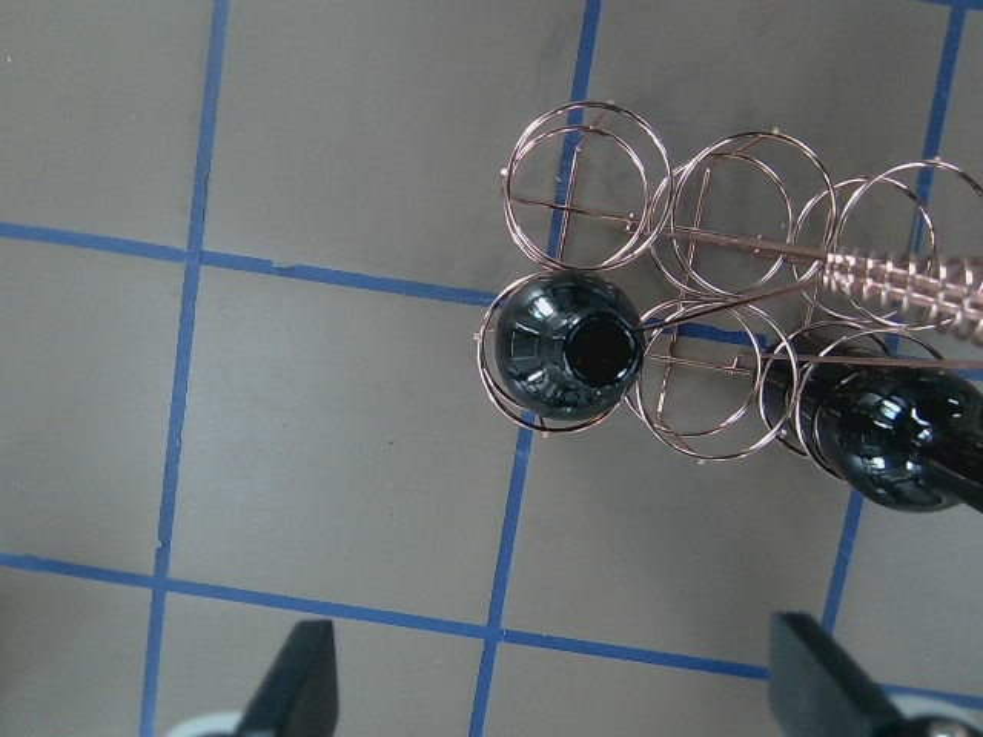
Along where the gripper points, the separation between its tips and the bottle at (569,337) is 8.4 centimetres.
In the left-right direction, the bottle at (569,337) is displaced from the claw by 1.2 centimetres to the right.
To point right at the bottle at (569,337), the image-frame shift for the gripper is up.
